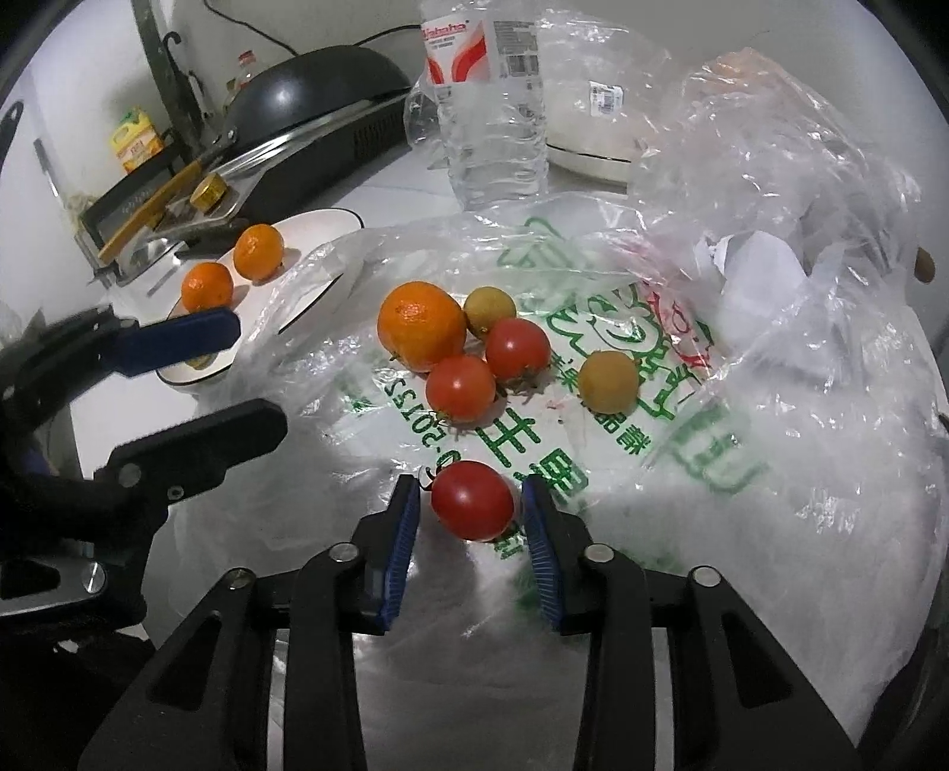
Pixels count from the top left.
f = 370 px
> Hey, could you tell me where the tangerine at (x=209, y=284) sits relative to the gripper camera? Give me x, y, z in centimeters, with the axes defined as x right, y down, z forward.
(-18.9, -7.5, 20.9)
